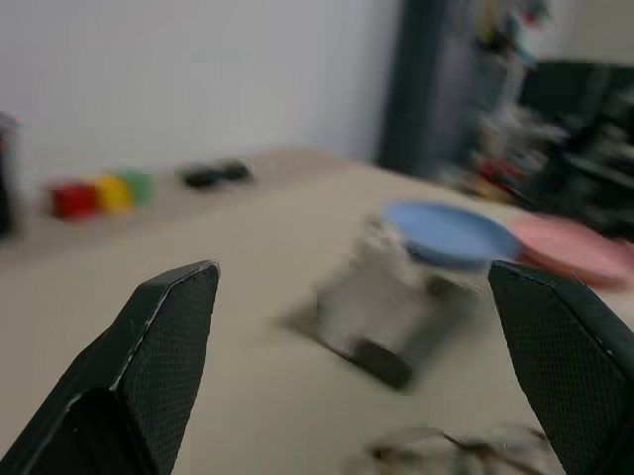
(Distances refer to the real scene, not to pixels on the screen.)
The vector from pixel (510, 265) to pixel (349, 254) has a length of 400 mm.
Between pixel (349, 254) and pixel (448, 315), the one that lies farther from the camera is pixel (349, 254).
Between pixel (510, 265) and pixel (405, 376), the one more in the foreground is pixel (510, 265).
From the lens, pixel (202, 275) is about 93 mm away.
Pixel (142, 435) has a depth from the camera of 62 mm.
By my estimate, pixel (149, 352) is 65 mm from the camera.
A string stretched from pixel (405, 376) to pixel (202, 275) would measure 250 mm.
